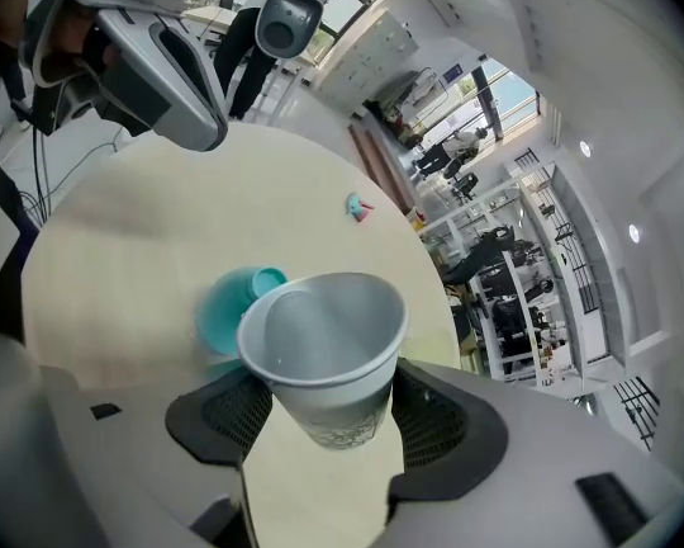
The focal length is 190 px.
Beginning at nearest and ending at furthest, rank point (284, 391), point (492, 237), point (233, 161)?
point (284, 391), point (233, 161), point (492, 237)

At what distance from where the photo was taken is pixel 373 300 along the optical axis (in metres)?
0.103

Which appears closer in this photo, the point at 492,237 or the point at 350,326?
the point at 350,326

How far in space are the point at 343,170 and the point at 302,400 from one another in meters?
0.565

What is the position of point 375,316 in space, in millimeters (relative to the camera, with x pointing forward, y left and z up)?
(101, -18, -23)

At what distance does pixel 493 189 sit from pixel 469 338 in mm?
1371

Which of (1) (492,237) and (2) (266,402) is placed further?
(1) (492,237)

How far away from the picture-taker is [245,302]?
113 millimetres

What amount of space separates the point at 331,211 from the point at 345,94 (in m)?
3.688

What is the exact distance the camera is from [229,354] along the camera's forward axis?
0.188 meters

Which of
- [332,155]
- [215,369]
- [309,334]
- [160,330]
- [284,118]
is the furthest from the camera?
[284,118]

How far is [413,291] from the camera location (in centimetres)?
52.0

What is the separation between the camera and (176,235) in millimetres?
188

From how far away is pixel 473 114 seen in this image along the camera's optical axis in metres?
3.593

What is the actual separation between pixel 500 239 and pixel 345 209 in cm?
129.4

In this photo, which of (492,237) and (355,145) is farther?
(355,145)

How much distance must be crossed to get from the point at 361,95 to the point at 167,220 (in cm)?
399.9

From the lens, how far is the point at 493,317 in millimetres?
2116

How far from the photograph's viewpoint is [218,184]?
247mm

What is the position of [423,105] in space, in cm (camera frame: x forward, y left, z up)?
(306.1, -176.6, 347.8)

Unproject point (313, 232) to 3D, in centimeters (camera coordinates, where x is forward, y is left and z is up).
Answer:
(34.5, 5.2, 7.6)

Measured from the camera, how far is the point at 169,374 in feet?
0.460

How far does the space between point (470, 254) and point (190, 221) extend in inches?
58.76
